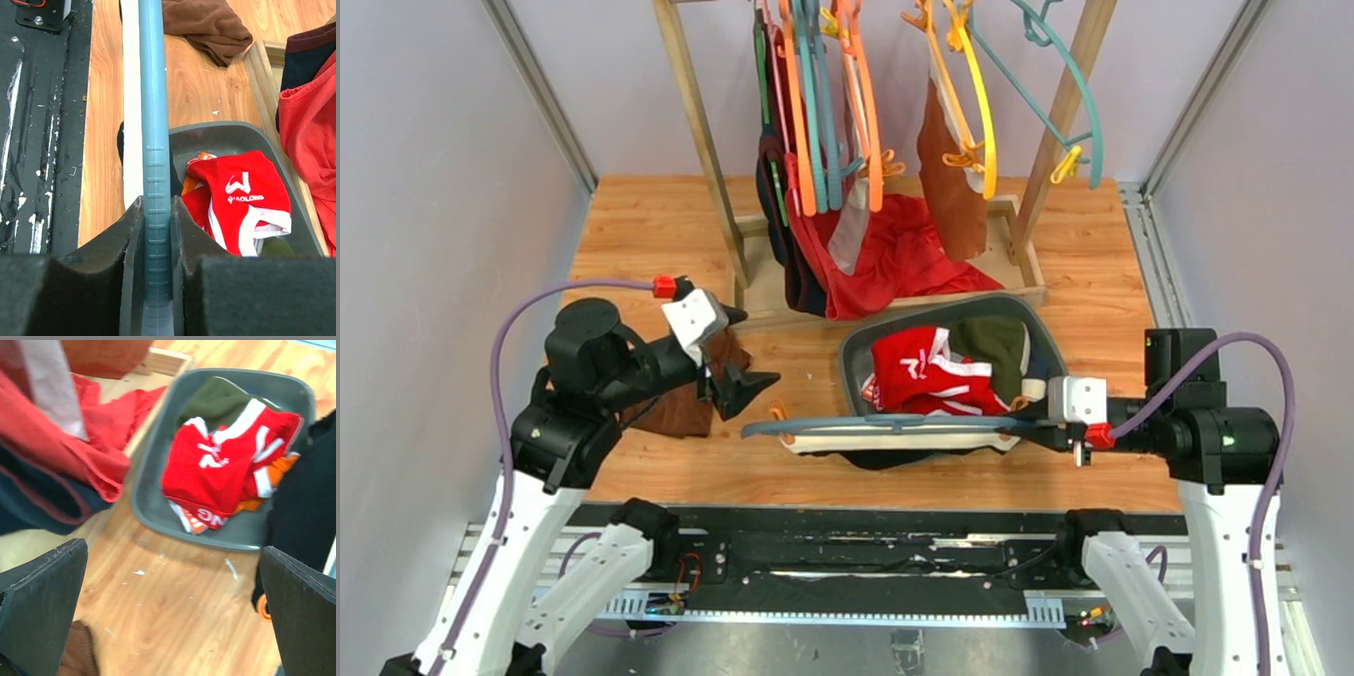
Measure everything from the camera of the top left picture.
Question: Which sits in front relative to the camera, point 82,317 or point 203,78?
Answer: Point 82,317

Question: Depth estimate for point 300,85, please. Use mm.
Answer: 425 mm

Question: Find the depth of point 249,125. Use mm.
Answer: 480 mm

